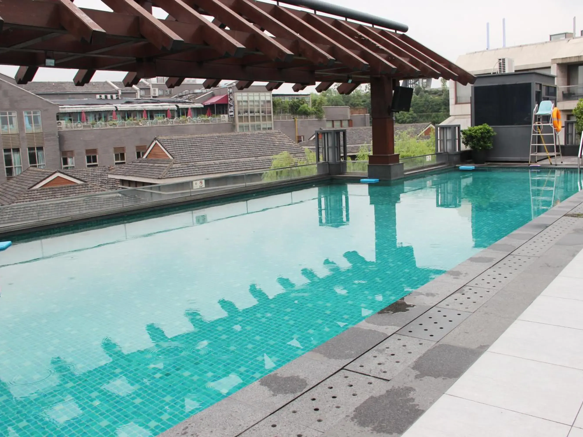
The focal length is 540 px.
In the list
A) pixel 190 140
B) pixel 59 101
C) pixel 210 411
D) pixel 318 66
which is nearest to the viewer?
pixel 210 411

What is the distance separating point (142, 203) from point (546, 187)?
1091 centimetres

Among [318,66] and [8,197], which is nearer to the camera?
[318,66]

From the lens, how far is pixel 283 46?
9751 millimetres

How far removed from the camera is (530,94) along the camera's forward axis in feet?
66.2

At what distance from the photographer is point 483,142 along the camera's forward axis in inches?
835

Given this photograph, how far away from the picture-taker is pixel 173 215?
13.0 metres

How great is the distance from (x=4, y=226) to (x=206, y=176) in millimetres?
15785

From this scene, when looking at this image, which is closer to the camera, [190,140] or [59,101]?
[190,140]

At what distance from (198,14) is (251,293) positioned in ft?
14.4

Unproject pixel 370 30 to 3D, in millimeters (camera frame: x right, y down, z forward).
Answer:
(2246, -5326, 15406)

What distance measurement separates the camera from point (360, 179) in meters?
18.1

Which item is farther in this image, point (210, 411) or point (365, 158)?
point (365, 158)

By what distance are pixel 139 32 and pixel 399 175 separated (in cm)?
1193

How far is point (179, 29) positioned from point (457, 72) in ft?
41.8

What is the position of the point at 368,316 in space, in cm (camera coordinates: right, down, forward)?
(86, 108, 600)

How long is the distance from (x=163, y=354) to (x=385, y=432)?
2.71m

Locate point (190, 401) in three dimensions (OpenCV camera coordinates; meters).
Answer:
(-0.80, 1.46, 4.32)

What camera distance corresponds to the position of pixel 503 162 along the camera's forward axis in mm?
21130

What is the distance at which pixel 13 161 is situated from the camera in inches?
1709

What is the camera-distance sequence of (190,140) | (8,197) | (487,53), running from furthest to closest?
1. (487,53)
2. (190,140)
3. (8,197)

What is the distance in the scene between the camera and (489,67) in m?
37.5

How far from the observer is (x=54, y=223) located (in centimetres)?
1150
